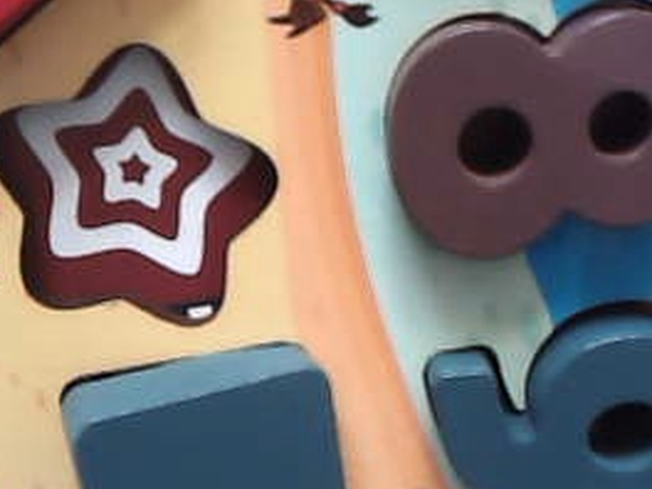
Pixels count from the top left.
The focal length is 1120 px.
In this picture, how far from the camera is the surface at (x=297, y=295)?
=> 5.9 inches.
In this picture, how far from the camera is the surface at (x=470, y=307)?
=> 5.9 inches.
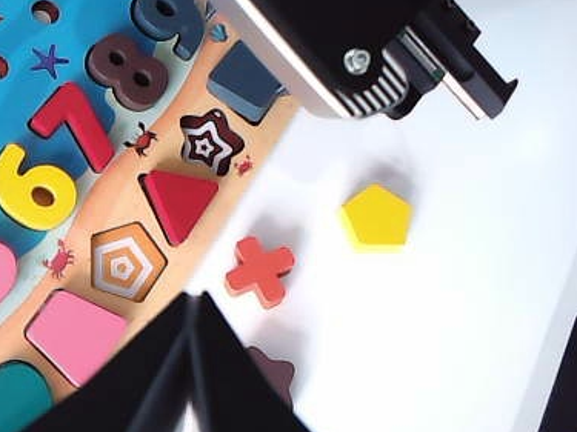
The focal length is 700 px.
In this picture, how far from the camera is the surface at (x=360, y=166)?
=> 16.0 inches.
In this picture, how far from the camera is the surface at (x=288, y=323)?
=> 14.1 inches.
